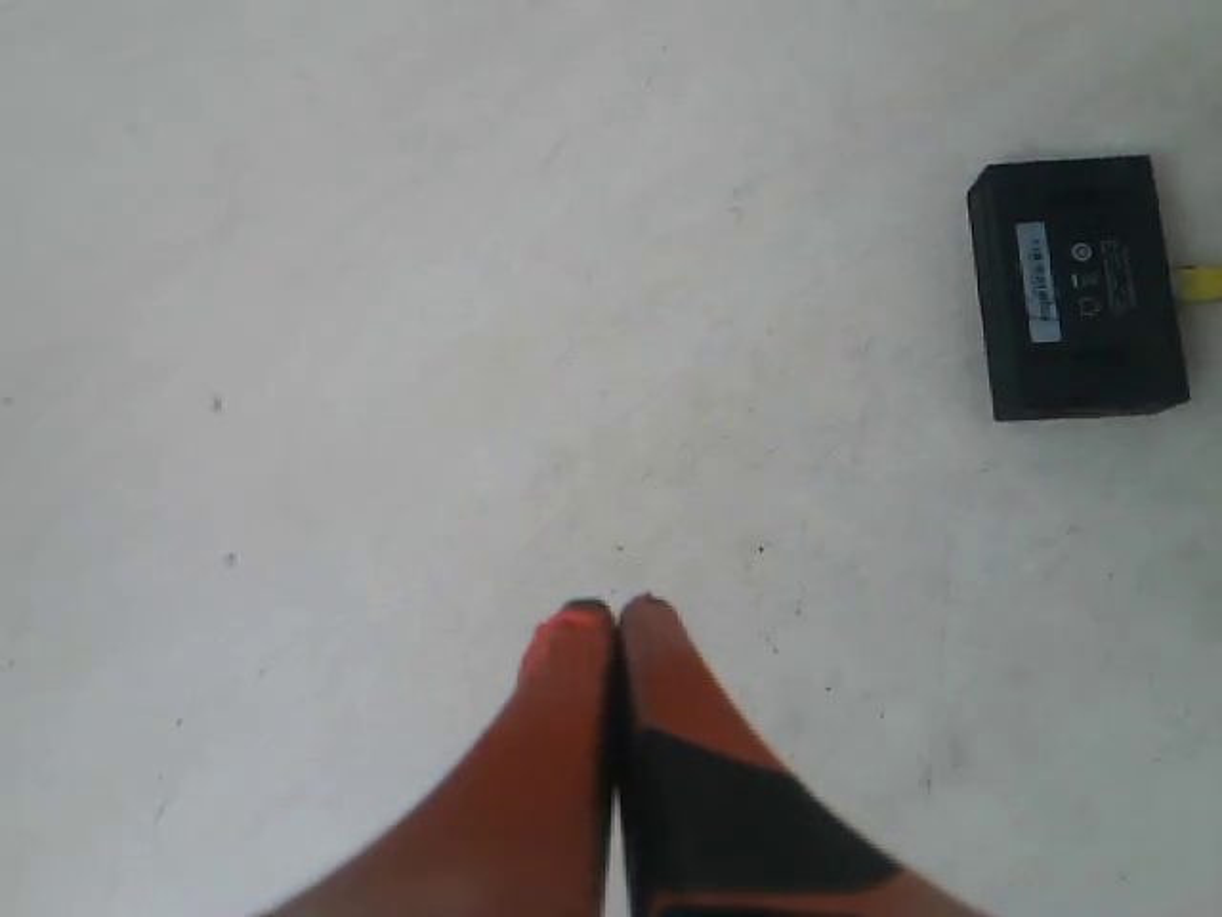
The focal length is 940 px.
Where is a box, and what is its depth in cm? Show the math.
Pixel: (1077, 287)
Endpoints: (1060, 161), (1093, 417)
Size in pixels = sqrt((1093 - 1060)^2 + (417 - 161)^2) = 258 px
Real size: about 8.3 cm
Depth = focal length * real size / size in pixels = 940 * 8.3 / 258 = 30.2 cm
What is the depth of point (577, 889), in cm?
6.1
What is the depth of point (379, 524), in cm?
32.0
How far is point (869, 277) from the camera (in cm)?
32.7
